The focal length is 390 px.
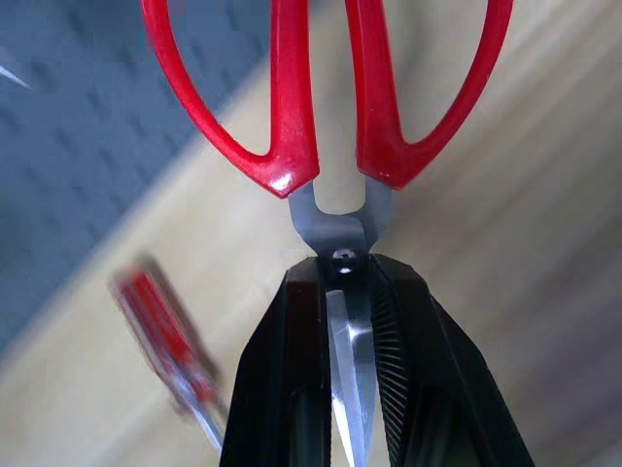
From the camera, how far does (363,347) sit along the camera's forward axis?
9.7 cm

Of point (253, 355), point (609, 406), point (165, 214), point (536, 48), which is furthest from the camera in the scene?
point (165, 214)

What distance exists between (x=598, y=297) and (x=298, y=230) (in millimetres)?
106

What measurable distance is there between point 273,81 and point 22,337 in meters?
0.247

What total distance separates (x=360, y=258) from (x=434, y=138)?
0.109ft

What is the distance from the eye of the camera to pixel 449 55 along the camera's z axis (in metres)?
0.159

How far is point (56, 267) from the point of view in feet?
0.755

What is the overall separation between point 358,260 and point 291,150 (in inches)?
1.23

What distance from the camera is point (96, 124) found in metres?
0.203

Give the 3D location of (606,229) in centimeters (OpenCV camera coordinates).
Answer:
(10.1, -0.2, 12.7)

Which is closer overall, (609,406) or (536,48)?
(609,406)

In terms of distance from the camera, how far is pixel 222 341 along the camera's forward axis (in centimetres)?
17.9

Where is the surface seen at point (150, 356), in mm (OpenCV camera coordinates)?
(-81, 62, 192)

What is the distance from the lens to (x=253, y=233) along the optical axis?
18.4 centimetres

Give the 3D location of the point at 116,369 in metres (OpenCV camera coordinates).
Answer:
(-0.102, 0.072, 0.200)

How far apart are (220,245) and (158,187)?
5.4 cm

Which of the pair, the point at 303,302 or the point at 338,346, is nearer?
the point at 303,302

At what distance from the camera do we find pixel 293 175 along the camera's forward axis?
9.0 centimetres

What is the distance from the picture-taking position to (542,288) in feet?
0.432

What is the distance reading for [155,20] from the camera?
0.085 meters

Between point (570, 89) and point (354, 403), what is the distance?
13.6 cm

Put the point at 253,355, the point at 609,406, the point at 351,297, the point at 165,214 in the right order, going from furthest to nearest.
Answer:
the point at 165,214, the point at 609,406, the point at 351,297, the point at 253,355

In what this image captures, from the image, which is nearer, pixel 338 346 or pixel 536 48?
pixel 338 346
